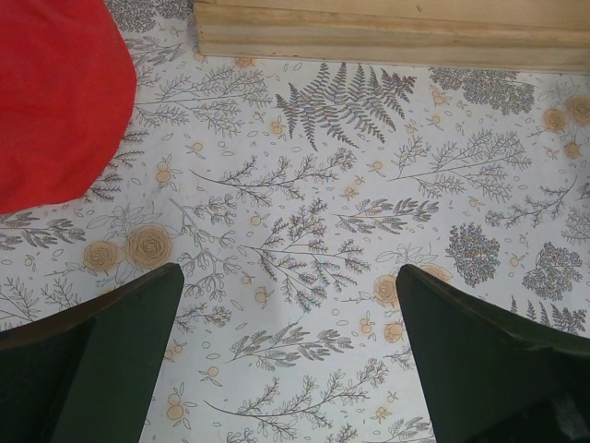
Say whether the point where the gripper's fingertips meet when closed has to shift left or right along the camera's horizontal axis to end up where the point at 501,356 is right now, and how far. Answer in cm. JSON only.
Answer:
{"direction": "right", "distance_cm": 4.8}

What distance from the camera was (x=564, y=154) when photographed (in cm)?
39.6

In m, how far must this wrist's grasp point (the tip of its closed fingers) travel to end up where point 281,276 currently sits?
0.176

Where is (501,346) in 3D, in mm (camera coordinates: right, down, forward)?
(44, 26, 76)

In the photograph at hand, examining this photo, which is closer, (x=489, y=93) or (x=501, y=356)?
(x=501, y=356)

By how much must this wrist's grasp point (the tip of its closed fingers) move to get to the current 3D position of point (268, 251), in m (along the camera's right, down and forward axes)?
(-0.022, 0.004, 0.177)

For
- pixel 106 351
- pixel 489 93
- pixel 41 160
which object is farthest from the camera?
pixel 489 93

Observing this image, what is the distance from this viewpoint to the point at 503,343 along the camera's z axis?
75 mm

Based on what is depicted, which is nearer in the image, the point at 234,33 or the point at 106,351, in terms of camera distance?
the point at 106,351

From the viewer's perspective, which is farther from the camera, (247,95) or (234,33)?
(247,95)

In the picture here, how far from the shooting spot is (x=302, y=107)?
36.1cm

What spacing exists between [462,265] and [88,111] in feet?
1.207

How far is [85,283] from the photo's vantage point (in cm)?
29.8

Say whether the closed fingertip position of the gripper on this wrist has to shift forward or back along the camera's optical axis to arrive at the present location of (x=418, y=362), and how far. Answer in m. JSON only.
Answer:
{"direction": "back", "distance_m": 0.023}

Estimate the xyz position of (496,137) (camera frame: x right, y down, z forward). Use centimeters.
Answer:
(21.7, -9.8, 38.7)

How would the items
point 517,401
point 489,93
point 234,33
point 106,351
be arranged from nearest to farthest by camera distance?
point 517,401, point 106,351, point 234,33, point 489,93

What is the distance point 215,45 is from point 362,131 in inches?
6.57

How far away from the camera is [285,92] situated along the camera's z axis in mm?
361

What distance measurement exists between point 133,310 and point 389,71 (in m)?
0.369

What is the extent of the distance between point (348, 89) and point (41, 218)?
31.2cm

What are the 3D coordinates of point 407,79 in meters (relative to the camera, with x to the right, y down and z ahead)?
(0.119, -0.159, 0.385)

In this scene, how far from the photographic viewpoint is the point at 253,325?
0.311 m

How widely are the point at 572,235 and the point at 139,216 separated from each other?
437 mm

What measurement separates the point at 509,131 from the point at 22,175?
0.468 metres

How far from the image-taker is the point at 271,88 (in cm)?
36.0

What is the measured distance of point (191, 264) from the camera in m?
0.314

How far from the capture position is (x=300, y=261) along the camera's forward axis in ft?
1.078
